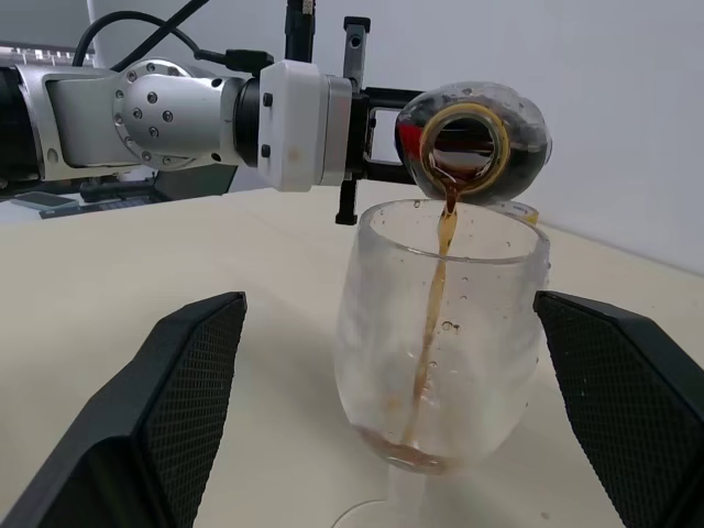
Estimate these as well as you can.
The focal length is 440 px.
Based on the photo, the length of the bottle is estimated at 59 millimetres.
The bottle is approximately 41 millimetres in width.
